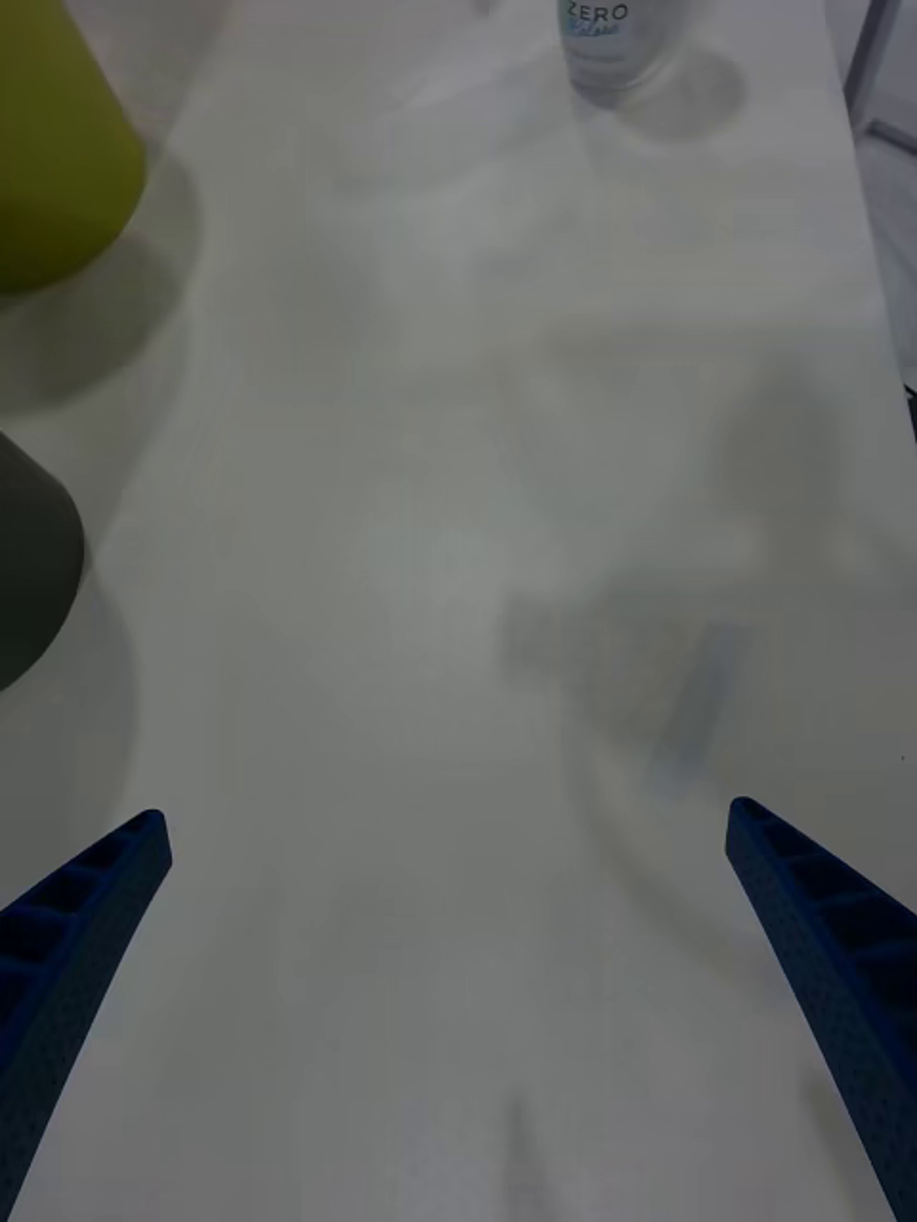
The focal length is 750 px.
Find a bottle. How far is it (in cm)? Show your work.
Location: (602, 52)
Endpoints: (564, 52), (661, 52)
Size in the image = 661 - 564 = 97 px
Real size ≈ 5.8 cm
Distance from the camera = focal length * real size / size in the image = 750 * 5.8 / 97 = 44.8 cm
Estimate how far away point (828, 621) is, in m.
0.331
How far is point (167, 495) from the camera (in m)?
0.429
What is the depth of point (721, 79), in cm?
44.1
